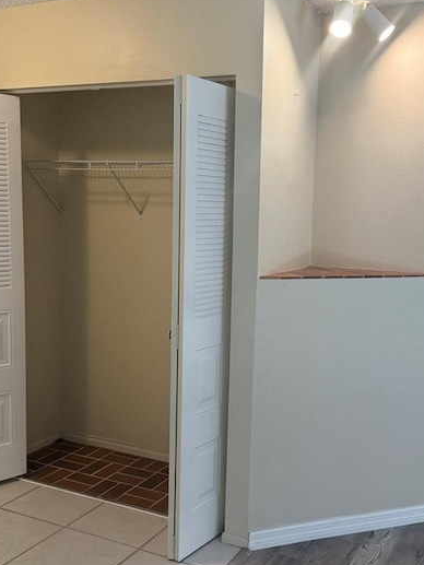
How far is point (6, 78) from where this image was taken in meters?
3.29

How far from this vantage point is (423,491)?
310 cm

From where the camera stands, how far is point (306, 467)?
290 centimetres

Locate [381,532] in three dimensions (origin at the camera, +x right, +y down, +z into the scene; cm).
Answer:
(78, 116, 300)

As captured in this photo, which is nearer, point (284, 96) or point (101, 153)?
point (284, 96)

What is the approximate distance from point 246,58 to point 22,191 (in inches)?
63.0

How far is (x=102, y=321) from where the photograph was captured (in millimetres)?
4027

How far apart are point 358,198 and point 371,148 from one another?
0.24m

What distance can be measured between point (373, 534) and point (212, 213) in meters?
1.64

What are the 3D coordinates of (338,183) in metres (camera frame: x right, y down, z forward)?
(0.61, -0.48, 3.20)

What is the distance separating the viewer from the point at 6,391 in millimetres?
3502

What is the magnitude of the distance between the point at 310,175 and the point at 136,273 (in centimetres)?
124

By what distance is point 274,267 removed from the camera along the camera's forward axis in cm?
289

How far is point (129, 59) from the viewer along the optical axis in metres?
2.94

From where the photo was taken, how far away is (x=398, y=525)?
3.05m

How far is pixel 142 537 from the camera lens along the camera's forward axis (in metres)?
2.95

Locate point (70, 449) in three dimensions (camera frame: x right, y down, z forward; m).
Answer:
(-0.87, 1.03, 4.06)

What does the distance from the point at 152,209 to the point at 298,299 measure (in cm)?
130

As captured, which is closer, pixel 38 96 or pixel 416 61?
pixel 416 61

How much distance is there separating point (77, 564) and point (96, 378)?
58.8 inches

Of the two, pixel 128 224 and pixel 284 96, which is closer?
pixel 284 96
